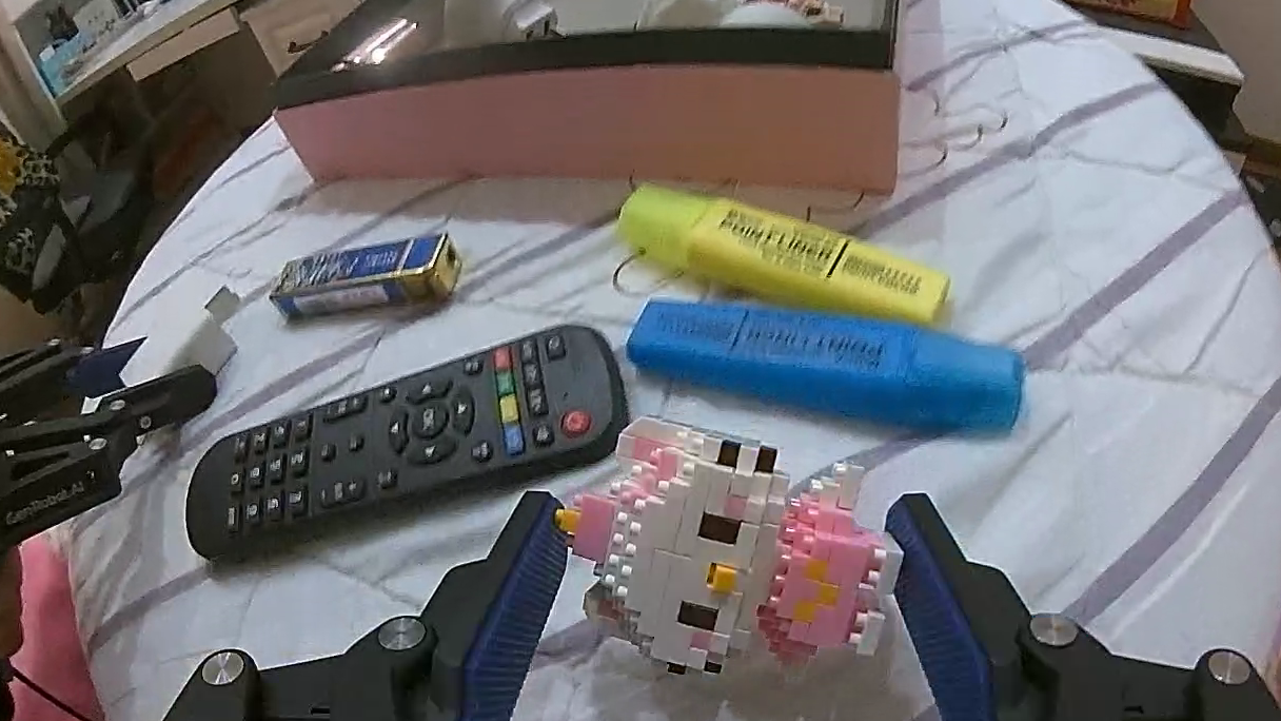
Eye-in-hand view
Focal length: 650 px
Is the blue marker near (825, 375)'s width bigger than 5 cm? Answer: no
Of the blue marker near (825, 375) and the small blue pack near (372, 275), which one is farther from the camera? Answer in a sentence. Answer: Depth comparison of the small blue pack near (372, 275) and the blue marker near (825, 375): the farther is the small blue pack.
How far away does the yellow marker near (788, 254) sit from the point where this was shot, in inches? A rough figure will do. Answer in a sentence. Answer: The range from the camera to the yellow marker near (788, 254) is 7 in.
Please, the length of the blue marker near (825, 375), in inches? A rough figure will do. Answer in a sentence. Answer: Based on the photo, the length of the blue marker near (825, 375) is estimated at 4 in.
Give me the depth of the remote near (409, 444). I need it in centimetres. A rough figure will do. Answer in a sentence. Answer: The distance from the camera to the remote near (409, 444) is 16 cm.
